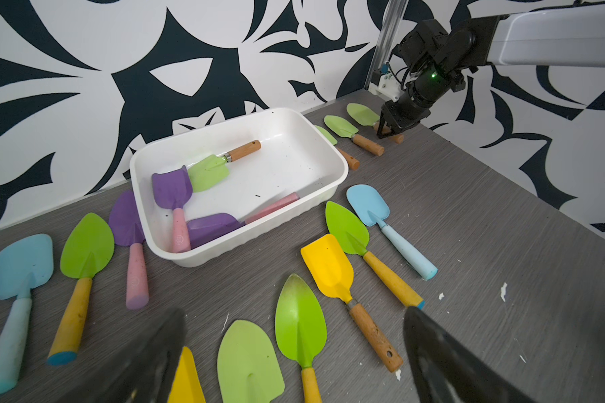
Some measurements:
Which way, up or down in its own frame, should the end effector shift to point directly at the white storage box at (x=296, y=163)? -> down
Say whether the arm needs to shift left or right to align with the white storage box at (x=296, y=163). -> right
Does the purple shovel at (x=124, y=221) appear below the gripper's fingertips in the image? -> no
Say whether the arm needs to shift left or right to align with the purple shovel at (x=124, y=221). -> left
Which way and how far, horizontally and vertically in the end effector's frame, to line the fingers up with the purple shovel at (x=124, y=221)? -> 29.0 cm to the left; 13.1 cm down
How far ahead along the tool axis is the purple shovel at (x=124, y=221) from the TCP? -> ~26.9 cm
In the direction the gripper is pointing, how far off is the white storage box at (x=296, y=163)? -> ~42.8 cm
